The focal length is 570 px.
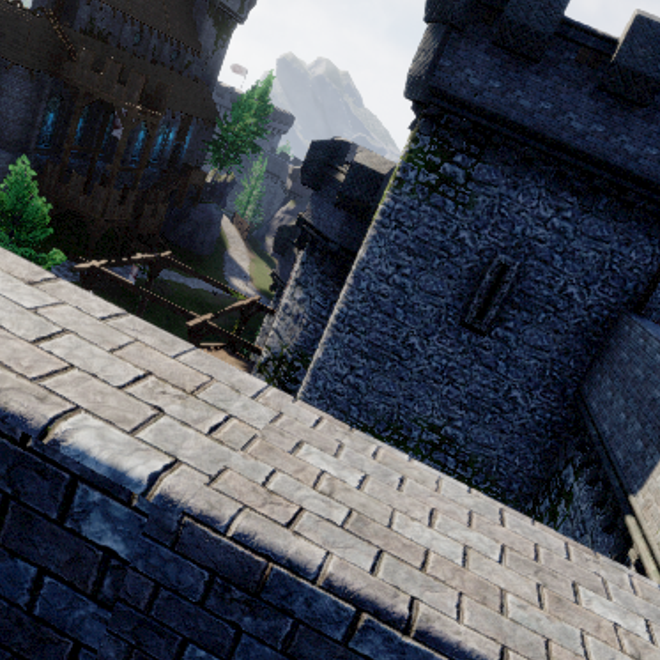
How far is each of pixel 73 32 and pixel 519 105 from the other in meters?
39.6

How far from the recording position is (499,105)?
49.0 ft

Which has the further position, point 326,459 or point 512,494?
point 512,494

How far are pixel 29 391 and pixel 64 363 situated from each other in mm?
241

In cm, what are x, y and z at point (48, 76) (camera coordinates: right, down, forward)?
(-1903, -1739, 3992)

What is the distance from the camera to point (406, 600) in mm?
1685

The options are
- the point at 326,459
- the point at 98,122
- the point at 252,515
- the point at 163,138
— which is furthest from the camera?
the point at 163,138

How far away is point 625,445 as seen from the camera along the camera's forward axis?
1123cm

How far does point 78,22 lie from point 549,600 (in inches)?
2157

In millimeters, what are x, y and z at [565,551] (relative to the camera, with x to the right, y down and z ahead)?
(971, 902, 2275)

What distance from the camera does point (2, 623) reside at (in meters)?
2.03

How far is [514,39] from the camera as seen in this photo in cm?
1418

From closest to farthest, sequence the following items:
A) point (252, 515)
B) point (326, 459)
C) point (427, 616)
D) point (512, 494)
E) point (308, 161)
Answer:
point (427, 616) < point (252, 515) < point (326, 459) < point (512, 494) < point (308, 161)

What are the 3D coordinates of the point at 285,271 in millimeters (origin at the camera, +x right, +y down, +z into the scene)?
(-2666, -3788, 36342)

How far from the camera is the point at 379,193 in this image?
67.0 ft

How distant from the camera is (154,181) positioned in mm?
56805

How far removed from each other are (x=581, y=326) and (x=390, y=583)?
52.5ft

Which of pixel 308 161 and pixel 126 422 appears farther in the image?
pixel 308 161

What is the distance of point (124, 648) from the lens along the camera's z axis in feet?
6.24

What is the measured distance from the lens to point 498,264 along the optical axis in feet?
52.8

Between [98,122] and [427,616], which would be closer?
[427,616]

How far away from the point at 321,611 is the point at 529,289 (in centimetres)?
1584

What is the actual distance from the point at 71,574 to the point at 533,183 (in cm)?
1598
